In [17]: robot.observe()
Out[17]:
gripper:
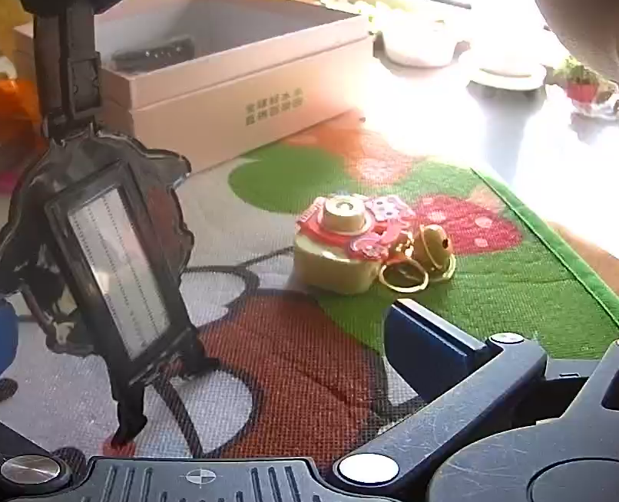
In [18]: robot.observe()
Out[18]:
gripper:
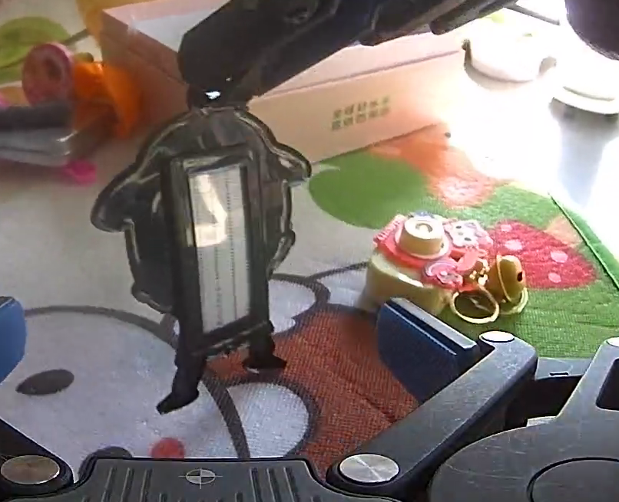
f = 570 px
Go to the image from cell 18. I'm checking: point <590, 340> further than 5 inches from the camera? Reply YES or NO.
YES
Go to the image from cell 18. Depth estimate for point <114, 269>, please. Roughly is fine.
Maybe 10 inches.
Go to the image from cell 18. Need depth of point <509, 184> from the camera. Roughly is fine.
It's about 13 inches away.
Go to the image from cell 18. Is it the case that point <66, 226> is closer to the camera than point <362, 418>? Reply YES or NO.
NO
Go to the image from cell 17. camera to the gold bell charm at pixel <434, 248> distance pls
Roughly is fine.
It's about 10 inches away.
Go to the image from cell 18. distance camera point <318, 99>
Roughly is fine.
Looks like 12 inches.
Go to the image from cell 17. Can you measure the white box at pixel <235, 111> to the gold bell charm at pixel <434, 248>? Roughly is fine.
They're about 6 inches apart.
